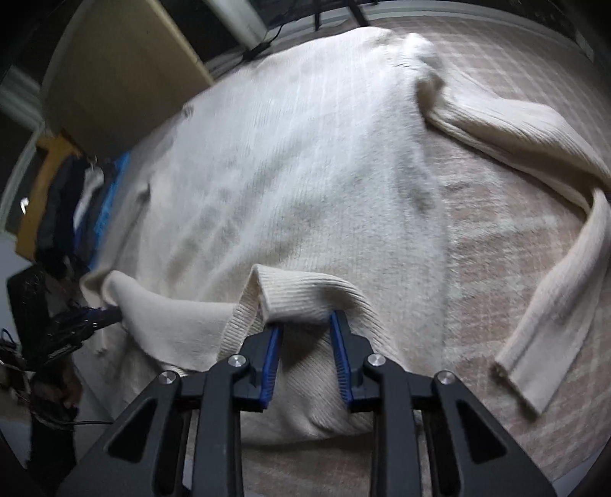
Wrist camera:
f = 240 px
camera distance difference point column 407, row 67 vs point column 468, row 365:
42 mm
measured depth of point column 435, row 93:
143 mm
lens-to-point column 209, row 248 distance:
194 mm
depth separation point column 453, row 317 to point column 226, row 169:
103 mm
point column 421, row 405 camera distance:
62 mm
